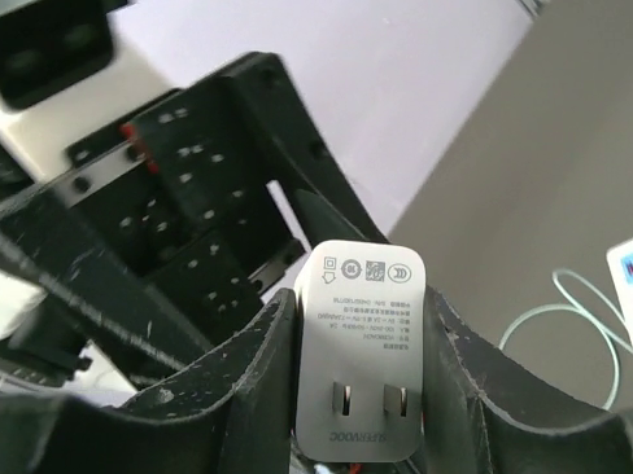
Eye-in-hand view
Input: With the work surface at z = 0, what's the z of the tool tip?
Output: The tips are 358 mm up.
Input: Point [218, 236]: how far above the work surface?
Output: It's 382 mm up.
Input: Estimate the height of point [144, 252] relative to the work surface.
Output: Its height is 403 mm.
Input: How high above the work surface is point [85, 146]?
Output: Its height is 440 mm.
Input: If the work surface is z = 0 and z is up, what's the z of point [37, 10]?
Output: It's 469 mm up.
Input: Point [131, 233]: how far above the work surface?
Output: Its height is 411 mm.
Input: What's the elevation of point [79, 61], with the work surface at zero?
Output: It's 456 mm up.
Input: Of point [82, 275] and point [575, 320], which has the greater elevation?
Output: Point [82, 275] is higher.
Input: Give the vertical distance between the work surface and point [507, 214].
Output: It's 0 mm up.
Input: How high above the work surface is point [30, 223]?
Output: Its height is 439 mm.
